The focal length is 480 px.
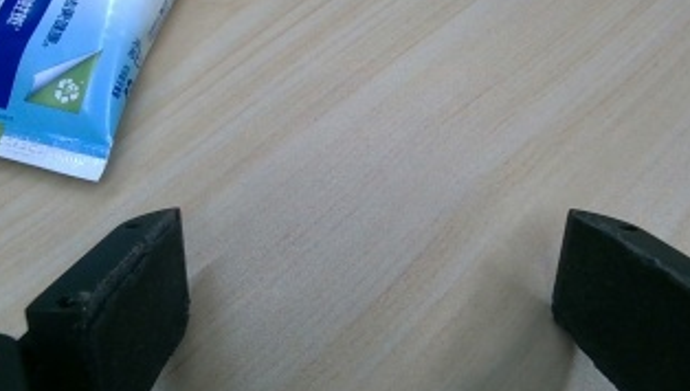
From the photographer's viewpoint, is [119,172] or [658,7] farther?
[658,7]

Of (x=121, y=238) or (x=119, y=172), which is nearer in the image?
(x=121, y=238)

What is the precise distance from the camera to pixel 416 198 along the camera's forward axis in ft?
0.39

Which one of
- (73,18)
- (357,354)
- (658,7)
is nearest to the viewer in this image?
(357,354)

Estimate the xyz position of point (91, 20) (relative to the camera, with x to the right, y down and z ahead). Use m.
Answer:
(-0.067, -0.046, 0.123)

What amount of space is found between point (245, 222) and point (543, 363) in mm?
74

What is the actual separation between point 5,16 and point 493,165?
0.13 metres

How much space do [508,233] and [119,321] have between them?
8.8 centimetres

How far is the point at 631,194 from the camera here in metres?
0.12

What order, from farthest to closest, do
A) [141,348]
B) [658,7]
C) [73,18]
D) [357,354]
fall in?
[658,7] → [73,18] → [357,354] → [141,348]

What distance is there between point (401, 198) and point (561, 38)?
7.7 cm

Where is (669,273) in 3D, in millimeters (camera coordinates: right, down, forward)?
(46, 11, 68)

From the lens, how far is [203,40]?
0.14 meters

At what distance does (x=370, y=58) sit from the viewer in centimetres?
14.2

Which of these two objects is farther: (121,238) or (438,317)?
(438,317)

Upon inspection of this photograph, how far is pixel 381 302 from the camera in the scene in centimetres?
10.7

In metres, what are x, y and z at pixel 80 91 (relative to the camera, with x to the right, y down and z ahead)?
(-0.067, -0.026, 0.118)

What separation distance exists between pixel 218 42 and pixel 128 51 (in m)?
0.03

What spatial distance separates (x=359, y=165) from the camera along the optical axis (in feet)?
0.41

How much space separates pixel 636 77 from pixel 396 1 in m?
0.07

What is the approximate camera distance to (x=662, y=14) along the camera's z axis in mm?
155

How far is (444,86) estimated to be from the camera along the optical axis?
0.450 ft

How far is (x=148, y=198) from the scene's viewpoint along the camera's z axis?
0.12 m
